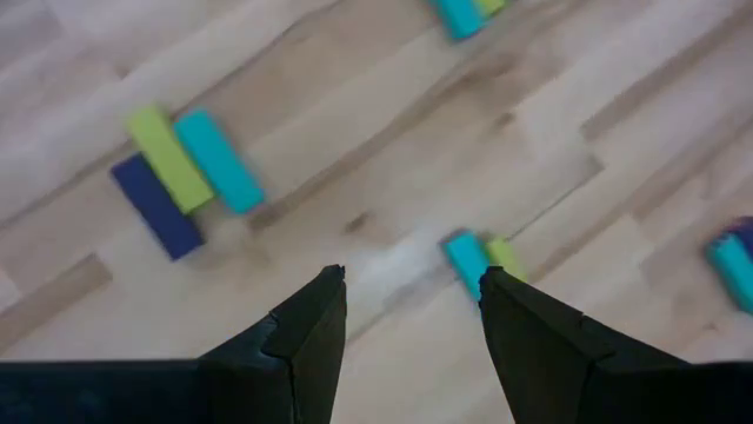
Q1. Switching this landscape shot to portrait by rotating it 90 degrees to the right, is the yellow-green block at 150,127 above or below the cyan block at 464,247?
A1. above

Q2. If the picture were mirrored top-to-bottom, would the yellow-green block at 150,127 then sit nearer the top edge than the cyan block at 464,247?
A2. no

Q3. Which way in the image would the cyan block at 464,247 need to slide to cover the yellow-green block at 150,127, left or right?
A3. left

